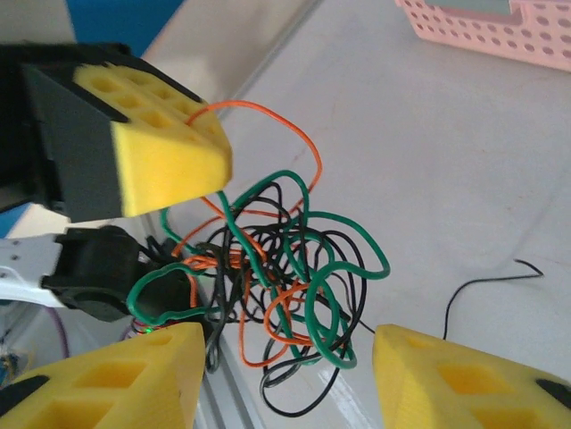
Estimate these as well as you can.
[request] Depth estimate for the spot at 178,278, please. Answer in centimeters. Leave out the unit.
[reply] 43.2
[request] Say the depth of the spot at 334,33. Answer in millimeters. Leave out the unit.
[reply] 487
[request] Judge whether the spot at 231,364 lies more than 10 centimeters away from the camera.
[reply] Yep.
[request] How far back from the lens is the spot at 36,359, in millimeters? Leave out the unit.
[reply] 623
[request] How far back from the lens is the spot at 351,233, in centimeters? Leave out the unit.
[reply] 33.4
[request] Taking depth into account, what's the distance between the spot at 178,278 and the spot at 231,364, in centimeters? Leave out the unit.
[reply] 13.0
